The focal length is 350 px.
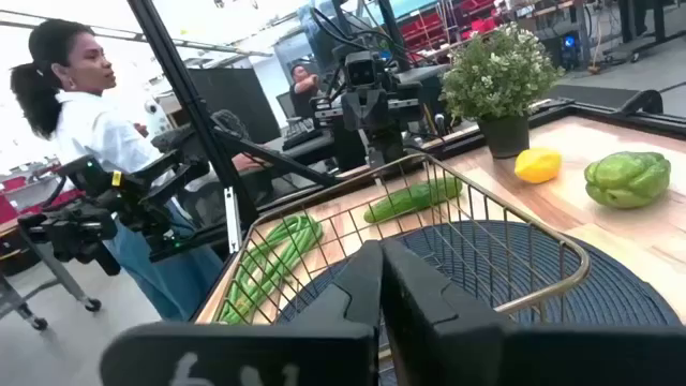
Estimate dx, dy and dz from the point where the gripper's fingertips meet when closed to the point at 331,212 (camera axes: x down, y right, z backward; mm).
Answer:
(17, -42, -597)

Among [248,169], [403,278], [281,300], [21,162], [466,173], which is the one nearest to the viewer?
[403,278]

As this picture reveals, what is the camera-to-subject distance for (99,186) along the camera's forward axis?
69.9cm

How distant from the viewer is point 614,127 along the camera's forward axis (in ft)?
1.905

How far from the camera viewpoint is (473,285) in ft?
1.188

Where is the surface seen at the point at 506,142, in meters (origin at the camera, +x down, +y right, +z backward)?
(-0.093, 0.280, -0.613)

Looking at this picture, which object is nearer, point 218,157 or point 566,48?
point 218,157

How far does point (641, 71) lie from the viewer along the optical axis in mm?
3477

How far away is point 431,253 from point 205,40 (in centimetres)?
425.7

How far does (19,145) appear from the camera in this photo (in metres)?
3.030

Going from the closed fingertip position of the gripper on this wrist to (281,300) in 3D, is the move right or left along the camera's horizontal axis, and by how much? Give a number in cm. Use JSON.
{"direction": "left", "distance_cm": 10.1}

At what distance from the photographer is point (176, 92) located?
0.710m

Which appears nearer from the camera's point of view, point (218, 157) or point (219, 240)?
point (218, 157)

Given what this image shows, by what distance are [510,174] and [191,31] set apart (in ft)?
13.826

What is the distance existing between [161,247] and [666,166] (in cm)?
94.2

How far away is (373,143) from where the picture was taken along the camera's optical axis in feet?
2.450

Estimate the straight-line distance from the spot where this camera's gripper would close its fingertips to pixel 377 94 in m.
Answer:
0.465

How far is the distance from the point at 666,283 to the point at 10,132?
13.891 ft

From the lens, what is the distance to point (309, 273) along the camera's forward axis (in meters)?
0.489

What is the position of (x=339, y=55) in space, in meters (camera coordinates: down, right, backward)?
(-0.245, -0.015, -0.611)

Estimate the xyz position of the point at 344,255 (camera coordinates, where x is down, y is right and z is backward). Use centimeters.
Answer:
(9.0, -0.4, -51.7)

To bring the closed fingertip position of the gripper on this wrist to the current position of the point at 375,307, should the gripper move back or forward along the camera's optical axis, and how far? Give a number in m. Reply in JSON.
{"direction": "back", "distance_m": 0.044}

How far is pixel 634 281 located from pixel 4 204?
13.588 feet

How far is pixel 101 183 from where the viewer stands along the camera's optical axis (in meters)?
0.703

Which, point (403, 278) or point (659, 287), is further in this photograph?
point (659, 287)

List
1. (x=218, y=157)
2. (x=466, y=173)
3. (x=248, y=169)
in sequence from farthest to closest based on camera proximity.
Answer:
(x=248, y=169) > (x=218, y=157) > (x=466, y=173)
